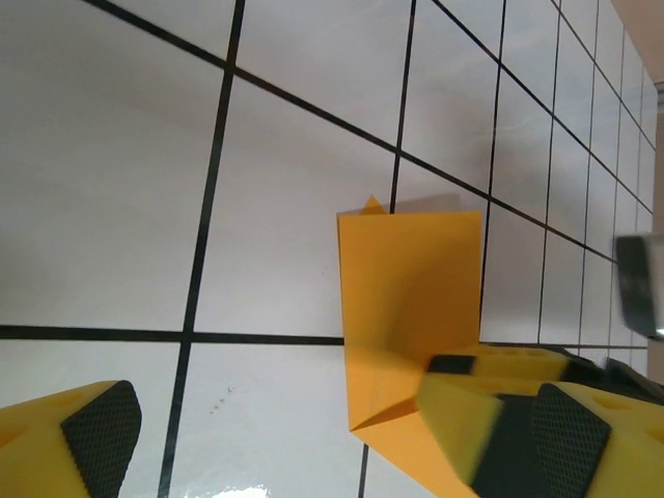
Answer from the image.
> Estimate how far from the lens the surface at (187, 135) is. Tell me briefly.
The surface at (187, 135) is at a depth of 14.2cm.
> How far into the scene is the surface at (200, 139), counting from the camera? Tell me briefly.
The surface at (200, 139) lies at roughly 14.6cm from the camera.
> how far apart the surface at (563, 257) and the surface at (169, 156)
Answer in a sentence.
The direct distance between the surface at (563, 257) and the surface at (169, 156) works out to 36.0cm.
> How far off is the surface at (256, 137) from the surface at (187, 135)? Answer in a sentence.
From the surface at (187, 135) to the surface at (256, 137) it is 2.8cm.
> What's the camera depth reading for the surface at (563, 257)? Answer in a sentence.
The camera's distance to the surface at (563, 257) comes out to 37.5cm.
